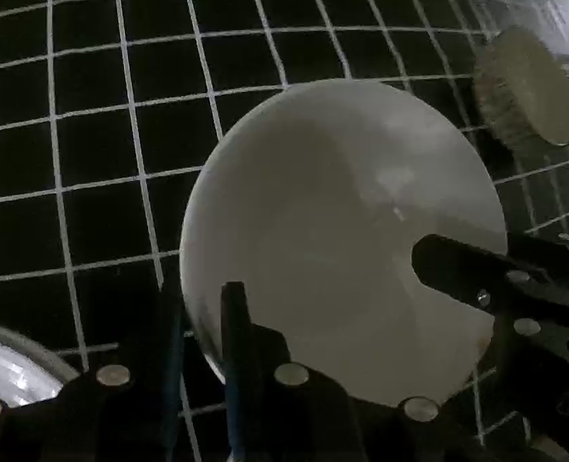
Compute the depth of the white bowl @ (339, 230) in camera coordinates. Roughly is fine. Close to 16 centimeters.
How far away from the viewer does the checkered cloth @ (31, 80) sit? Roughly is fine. It's about 21 centimeters away.
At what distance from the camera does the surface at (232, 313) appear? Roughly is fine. 10 centimeters, roughly.
